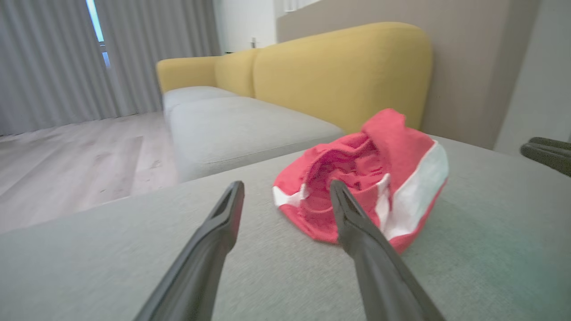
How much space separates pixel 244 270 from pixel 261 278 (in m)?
0.02

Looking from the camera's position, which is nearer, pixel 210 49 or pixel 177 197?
pixel 177 197

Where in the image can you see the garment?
(401, 151)

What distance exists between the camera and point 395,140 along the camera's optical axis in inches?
8.40

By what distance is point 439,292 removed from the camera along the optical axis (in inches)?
7.47

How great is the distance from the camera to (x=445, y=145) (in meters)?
0.51

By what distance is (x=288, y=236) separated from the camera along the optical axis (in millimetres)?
247

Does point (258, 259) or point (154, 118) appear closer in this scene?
point (258, 259)

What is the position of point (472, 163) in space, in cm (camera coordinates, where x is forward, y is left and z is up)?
(40.7, -35.7, 1.3)

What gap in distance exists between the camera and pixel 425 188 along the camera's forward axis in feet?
0.67

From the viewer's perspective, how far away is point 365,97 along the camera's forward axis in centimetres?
74.5

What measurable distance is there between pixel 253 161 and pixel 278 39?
1.54 meters

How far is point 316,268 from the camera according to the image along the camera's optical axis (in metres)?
0.21

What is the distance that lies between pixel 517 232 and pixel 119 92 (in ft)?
12.57

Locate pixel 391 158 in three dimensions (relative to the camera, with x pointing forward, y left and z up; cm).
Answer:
(21.4, -10.4, 1.2)

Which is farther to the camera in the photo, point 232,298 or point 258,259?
point 258,259

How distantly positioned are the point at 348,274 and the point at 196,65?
2804 mm

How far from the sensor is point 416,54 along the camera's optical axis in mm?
720
